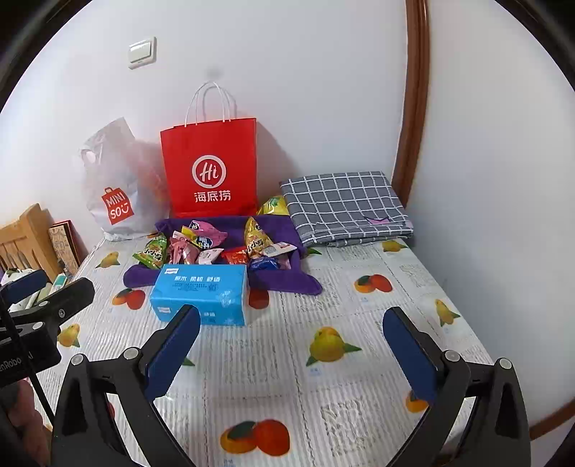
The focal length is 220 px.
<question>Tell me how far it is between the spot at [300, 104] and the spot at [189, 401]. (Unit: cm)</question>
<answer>68.5 centimeters</answer>
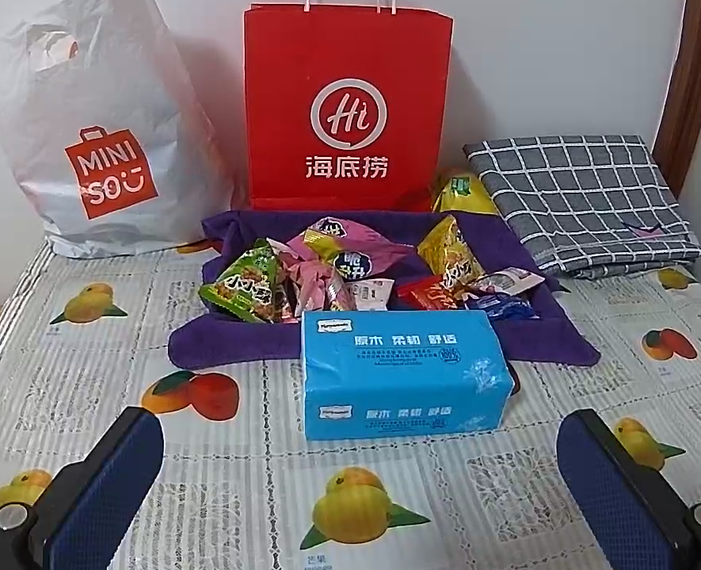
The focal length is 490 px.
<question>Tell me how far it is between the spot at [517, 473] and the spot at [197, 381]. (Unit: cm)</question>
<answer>27.1 centimeters</answer>
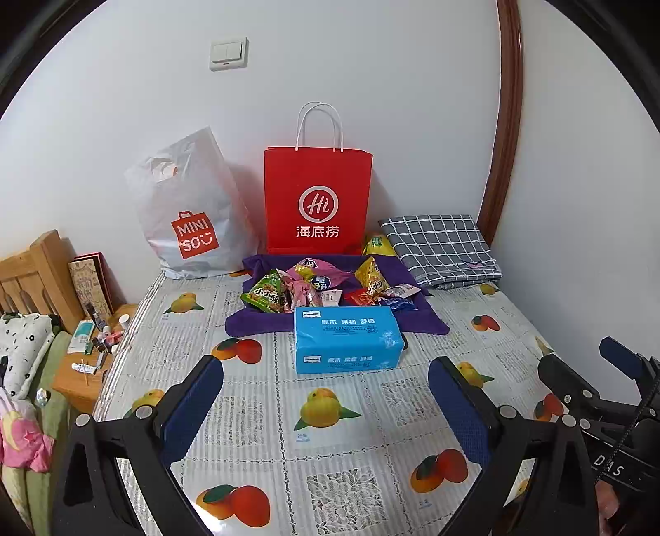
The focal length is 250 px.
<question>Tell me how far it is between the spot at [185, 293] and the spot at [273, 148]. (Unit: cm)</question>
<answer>38.0 centimeters</answer>
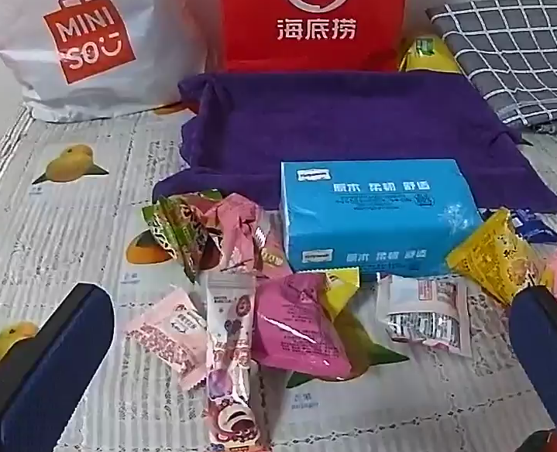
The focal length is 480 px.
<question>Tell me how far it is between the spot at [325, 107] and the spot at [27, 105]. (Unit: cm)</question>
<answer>39.5 centimeters</answer>
